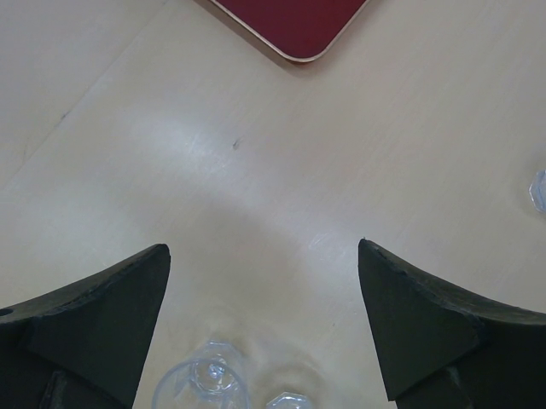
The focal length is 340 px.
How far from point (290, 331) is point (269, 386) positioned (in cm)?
4.9

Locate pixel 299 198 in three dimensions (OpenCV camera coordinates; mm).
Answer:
(22, -8, 298)

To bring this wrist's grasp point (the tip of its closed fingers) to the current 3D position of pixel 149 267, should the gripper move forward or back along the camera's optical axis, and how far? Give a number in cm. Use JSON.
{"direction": "back", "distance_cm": 2.4}

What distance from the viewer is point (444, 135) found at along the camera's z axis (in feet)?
1.003

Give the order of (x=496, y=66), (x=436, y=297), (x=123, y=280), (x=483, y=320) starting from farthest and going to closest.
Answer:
(x=496, y=66) > (x=123, y=280) > (x=436, y=297) > (x=483, y=320)

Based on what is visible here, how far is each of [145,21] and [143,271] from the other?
28.2 cm

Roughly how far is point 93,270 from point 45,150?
11.6 cm

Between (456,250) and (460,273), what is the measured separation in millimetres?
20

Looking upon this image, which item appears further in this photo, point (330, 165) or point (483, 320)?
point (330, 165)

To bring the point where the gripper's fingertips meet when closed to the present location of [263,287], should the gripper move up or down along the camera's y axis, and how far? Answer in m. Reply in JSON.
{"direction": "down", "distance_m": 0.050}

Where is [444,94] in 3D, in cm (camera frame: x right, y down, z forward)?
(15.7, -10.4, 30.9)

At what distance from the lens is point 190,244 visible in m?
0.293

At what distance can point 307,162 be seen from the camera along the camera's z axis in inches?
11.85

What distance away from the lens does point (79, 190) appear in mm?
296

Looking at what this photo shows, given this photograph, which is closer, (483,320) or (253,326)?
(483,320)

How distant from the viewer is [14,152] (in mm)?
298

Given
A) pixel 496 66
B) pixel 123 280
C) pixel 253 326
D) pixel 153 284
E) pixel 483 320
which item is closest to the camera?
pixel 483 320

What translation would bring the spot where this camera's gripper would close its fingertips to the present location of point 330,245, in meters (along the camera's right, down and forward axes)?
(0.054, 0.015, 0.146)

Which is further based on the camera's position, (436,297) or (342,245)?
(342,245)

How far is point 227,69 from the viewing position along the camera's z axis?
1.008ft

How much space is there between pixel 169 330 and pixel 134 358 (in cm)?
18.9

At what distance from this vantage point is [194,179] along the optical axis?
0.298 metres

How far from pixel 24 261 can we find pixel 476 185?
0.406 metres

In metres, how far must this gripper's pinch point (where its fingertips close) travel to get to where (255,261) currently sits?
0.147

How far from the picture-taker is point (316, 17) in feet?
1.012

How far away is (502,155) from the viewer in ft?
1.000

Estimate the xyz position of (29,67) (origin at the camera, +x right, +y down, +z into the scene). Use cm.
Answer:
(-22.4, -12.7, 30.4)
